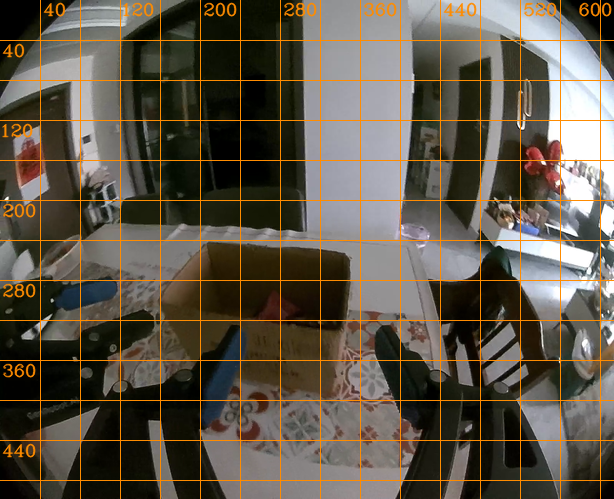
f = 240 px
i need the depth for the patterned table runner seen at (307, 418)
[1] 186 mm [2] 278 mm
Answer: 2
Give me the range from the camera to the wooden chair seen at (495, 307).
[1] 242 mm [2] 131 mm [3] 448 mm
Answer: 3
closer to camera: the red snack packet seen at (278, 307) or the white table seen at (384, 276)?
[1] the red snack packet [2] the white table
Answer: 1
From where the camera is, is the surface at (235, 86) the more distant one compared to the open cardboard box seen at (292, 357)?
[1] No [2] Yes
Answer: 2
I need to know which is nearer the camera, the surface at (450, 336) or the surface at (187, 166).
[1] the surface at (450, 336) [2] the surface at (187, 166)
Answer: 1
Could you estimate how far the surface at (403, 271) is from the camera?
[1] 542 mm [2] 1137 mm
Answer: 1
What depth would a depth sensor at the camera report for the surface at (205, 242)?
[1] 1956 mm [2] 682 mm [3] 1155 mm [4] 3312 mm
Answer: 2
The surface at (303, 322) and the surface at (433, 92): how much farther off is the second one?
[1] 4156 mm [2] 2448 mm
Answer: 2
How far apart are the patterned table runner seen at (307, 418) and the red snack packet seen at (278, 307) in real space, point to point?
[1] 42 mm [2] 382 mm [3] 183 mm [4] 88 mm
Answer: 3
